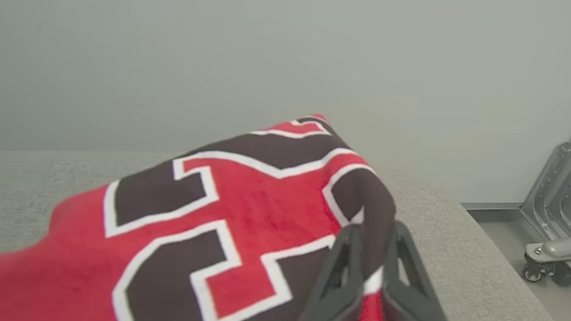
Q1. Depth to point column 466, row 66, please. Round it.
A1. 56 centimetres

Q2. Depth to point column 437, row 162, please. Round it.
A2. 65 centimetres

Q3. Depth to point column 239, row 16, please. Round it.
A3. 51 centimetres

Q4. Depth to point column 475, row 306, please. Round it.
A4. 20 centimetres

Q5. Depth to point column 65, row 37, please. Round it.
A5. 52 centimetres

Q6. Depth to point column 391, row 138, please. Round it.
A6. 62 centimetres

